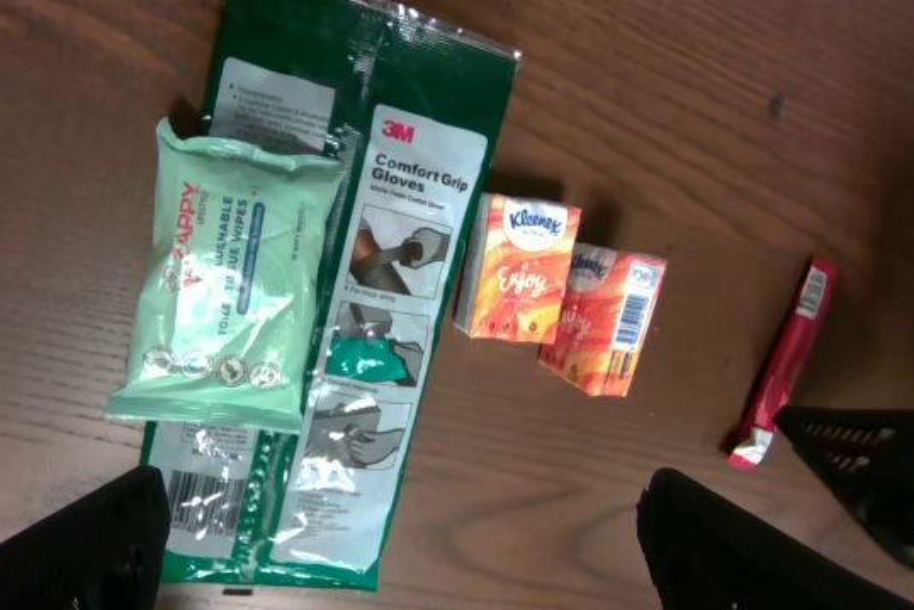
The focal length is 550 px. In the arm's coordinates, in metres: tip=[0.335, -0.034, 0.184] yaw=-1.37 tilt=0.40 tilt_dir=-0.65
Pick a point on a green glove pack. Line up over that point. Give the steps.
Green glove pack: at (352, 82)
Where the gripper would land: (288, 311)
Error right in the picture ≈ 0.033 m
Error up in the picture ≈ 0.102 m
Picture right, in the arm's axes = (cos(yaw), sin(yaw)) = (cos(-1.37), sin(-1.37)) = (0.199, -0.980)
Picture up, in the arm's axes = (-sin(yaw), cos(yaw)) = (0.980, 0.199)
Move = error right × picture right + error up × picture up = 0.033 × (0.199, -0.980) + 0.102 × (0.980, 0.199) = (0.107, -0.012) m
New position = tip + move = (0.335, -0.034) + (0.107, -0.012) = (0.442, -0.046) m
Distance to move = √(0.107² + (-0.012)²) = 0.108 m
Lined up before the move (within 0.02 m)? 0.108 ≥ 0.02, so no
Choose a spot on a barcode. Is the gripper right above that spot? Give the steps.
Barcode: at (204, 497)
Where the gripper would land: (288, 311)
Error right in the picture ≈ -0.042 m
Error up in the picture ≈ -0.097 m
Picture right, in the arm's axes = (cos(yaw), sin(yaw)) = (cos(-1.37), sin(-1.37)) = (0.199, -0.980)
Picture up, in the arm's axes = (-sin(yaw), cos(yaw)) = (0.980, 0.199)
Move = error right × picture right + error up × picture up = -0.042 × (0.199, -0.980) + (-0.097) × (0.980, 0.199) = (-0.103, 0.022) m
New position = tip + move = (0.335, -0.034) + (-0.103, 0.022) = (0.232, -0.012) m
Distance to move = √((-0.103)² + 0.022²) = 0.105 m
Lined up (within 0.02 m)? 0.105 ≥ 0.02, so no
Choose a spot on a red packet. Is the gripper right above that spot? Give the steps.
Red packet: at (812, 296)
Where the gripper would land: (288, 311)
Error right in the picture ≈ 0.353 m
Error up in the picture ≈ -0.012 m (measured in the arm's xy plane; from this camera angle, the point appears above the landing spot)
Picture right, in the arm's axes = (cos(yaw), sin(yaw)) = (cos(-1.37), sin(-1.37)) = (0.199, -0.980)
Picture up, in the arm's axes = (-sin(yaw), cos(yaw)) = (0.980, 0.199)
Move = error right × picture right + error up × picture up = 0.353 × (0.199, -0.980) + (-0.012) × (0.980, 0.199) = (0.058, -0.348) m
New position = tip + move = (0.335, -0.034) + (0.058, -0.348) = (0.393, -0.382) m
Distance to move = √(0.058² + (-0.348)²) = 0.353 m
Lined up (within 0.02 m)? 0.353 ≥ 0.02, so no
